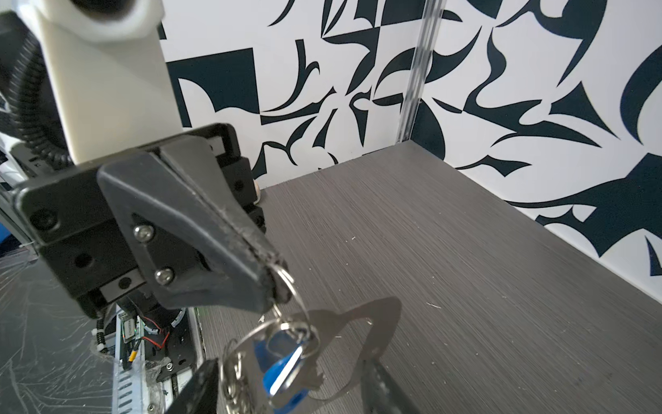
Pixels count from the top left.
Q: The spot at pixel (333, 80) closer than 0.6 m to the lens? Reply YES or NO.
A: NO.
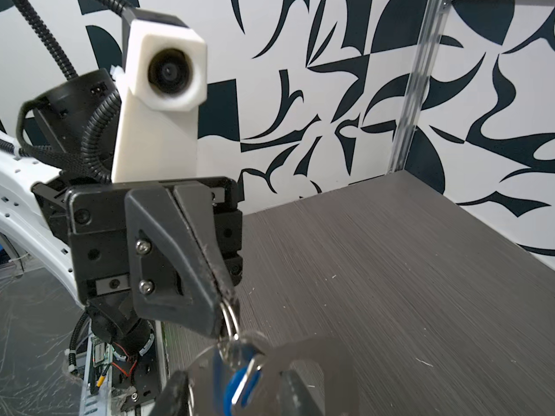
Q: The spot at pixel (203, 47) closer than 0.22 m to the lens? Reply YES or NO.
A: YES.
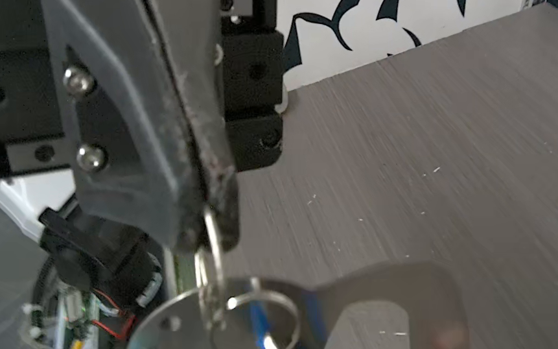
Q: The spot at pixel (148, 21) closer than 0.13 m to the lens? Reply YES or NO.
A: YES.
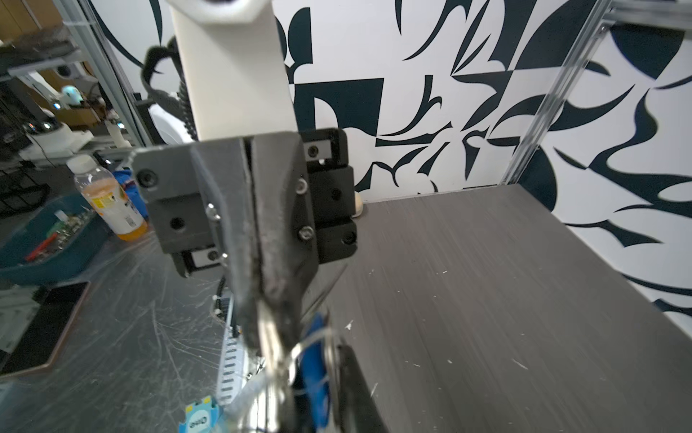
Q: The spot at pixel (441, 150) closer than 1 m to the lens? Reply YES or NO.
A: YES.
